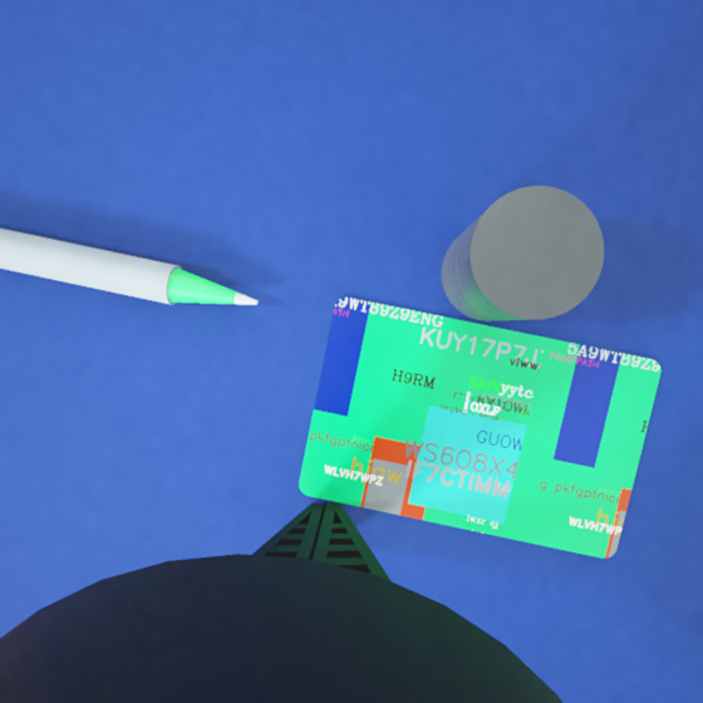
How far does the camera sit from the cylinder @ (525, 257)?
approx. 0.085 m

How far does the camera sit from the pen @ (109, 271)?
approx. 0.111 m

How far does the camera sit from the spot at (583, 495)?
approx. 0.119 m

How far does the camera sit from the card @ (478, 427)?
approx. 0.119 m

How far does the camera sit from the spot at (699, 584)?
approx. 0.121 m

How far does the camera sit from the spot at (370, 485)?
approx. 0.121 m

